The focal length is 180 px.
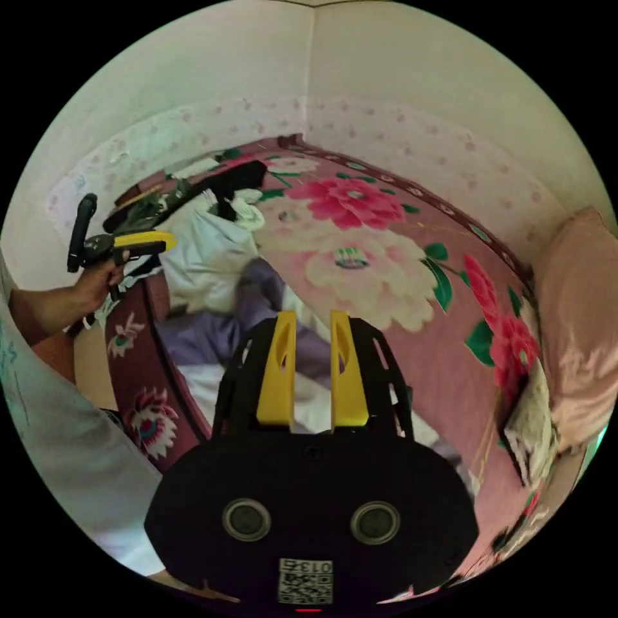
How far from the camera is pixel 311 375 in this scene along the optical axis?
281 millimetres

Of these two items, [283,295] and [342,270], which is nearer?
[283,295]

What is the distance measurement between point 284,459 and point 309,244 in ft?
1.802

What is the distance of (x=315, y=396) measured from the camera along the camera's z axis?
10.44 inches

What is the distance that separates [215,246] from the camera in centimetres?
43.5

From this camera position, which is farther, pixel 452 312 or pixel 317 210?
pixel 317 210

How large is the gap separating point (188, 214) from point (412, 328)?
2.379 feet

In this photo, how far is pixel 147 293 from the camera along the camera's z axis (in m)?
0.392

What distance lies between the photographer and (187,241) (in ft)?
1.334

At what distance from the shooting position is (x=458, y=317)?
17.07 inches

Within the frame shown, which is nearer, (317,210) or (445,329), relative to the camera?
(445,329)

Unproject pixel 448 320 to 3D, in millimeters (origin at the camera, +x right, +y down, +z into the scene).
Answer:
(386, 16, 424)

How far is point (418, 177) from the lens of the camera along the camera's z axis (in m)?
0.974

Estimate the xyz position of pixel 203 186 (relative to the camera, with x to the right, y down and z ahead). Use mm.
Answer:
(-415, -497, 525)

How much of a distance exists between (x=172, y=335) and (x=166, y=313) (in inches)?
6.12

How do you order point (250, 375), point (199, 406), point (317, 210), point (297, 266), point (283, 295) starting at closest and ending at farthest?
point (250, 375), point (199, 406), point (283, 295), point (297, 266), point (317, 210)

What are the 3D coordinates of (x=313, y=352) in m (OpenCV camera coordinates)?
(0.004, 0.062, 0.303)

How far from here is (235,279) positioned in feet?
1.256

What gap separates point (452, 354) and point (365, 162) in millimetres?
1589

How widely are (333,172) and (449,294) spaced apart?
100.4 centimetres

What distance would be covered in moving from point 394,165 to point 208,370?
1681 mm

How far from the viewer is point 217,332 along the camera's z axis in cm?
29.8

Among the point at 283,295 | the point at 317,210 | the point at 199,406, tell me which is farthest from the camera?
the point at 317,210
